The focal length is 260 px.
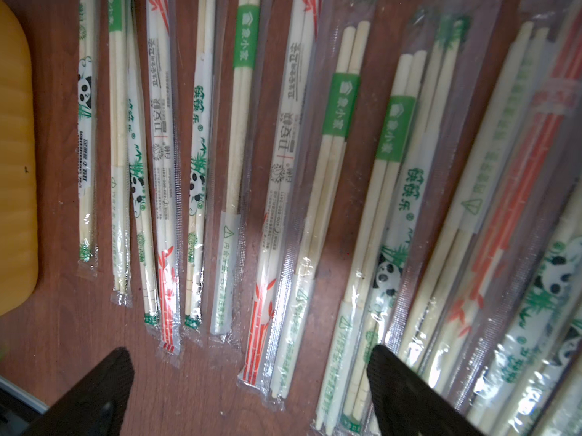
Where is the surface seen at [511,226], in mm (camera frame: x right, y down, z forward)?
(94, 3, 127)

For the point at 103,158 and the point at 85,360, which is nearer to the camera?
the point at 103,158

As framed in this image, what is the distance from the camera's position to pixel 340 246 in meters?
0.144

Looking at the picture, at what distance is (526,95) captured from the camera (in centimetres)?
11.9

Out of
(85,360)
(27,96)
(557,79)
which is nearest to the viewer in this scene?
(557,79)

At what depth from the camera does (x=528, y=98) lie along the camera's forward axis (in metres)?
0.119

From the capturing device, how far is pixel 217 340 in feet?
0.544

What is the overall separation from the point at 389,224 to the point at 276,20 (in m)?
0.109

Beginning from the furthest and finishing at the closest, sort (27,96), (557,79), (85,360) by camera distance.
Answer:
(85,360)
(27,96)
(557,79)

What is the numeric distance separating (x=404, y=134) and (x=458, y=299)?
77 millimetres

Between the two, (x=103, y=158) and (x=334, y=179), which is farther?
(x=103, y=158)

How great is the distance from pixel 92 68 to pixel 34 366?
0.832 ft

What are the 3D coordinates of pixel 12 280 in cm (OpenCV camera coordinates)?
(-20.7, 4.4, 16.2)

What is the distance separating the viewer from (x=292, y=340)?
0.504ft

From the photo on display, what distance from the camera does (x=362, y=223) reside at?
0.137 m

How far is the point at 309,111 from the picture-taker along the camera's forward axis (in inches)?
5.21

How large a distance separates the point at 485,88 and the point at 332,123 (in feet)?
0.204

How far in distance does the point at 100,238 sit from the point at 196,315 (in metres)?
0.089

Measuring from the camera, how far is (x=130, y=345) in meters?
0.180

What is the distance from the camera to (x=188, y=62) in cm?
13.6

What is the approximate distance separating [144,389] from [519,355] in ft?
0.764

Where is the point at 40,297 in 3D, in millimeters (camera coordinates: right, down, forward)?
(-214, 64, 190)

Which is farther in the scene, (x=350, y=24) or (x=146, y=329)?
(x=146, y=329)
